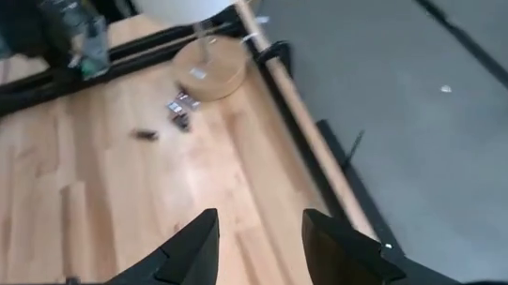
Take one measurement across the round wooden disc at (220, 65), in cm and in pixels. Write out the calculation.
Actual span ≈ 13.5 cm
Edges: (177, 79), (246, 57)
Span in the image = √((246 − 177)² + (79 − 57)²) = 72 px
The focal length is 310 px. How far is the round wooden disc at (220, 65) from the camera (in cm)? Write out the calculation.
Distance = focal length × actual span / span in the image = 310 × 13.5 / 72 = 58.1 cm
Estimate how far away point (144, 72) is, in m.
0.64
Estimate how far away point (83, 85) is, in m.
0.63
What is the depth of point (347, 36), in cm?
179.7
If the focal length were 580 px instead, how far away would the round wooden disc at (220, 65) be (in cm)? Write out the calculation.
Distance = focal length × actual span / span in the image = 580 × 13.5 / 72 = 108.8 cm
